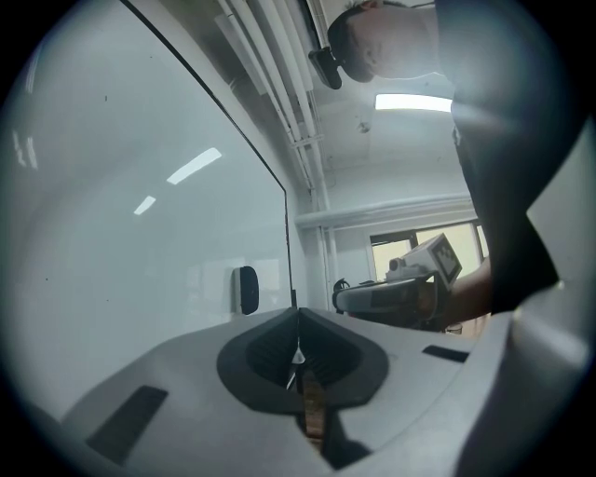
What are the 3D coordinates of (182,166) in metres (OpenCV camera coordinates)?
(-0.233, -0.147, 0.218)

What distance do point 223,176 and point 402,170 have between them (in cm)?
330.9

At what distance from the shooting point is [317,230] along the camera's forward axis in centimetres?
242.2

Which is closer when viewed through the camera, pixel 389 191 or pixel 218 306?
pixel 218 306

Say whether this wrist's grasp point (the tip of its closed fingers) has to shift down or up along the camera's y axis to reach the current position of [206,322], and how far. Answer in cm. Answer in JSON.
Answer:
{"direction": "down", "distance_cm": 11.3}

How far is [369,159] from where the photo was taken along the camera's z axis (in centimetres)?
252.5

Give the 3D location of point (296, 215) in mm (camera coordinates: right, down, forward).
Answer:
(-32, -391, 2339)

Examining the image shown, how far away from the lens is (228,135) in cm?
36.1

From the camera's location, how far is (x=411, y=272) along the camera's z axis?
17.1cm

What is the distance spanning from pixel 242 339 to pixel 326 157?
3101mm

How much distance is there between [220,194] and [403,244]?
308.8cm

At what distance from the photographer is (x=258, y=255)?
18.46 inches

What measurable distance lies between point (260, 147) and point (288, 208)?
88.0cm

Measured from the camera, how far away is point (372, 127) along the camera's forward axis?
1.859m

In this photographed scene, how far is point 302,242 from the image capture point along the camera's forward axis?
246.3 cm

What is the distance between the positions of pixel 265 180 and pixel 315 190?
2.060m

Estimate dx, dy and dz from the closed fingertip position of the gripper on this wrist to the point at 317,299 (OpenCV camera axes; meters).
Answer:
(0.308, 0.981, 2.162)

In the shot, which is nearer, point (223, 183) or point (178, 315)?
point (178, 315)

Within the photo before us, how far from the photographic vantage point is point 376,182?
2.393 m

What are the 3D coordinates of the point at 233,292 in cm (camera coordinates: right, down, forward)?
(-16.3, 13.3, 32.1)

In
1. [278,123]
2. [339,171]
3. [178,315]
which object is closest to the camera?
[178,315]

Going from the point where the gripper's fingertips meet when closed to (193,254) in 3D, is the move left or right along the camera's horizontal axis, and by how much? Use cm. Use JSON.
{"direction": "left", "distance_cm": 21.1}

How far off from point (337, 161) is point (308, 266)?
2211mm

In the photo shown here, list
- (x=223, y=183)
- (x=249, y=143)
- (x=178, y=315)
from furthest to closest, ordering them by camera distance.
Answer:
(x=249, y=143) → (x=223, y=183) → (x=178, y=315)

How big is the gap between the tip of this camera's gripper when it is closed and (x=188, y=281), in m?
0.233

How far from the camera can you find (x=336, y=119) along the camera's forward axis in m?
1.784

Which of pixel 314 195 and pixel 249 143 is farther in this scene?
pixel 314 195
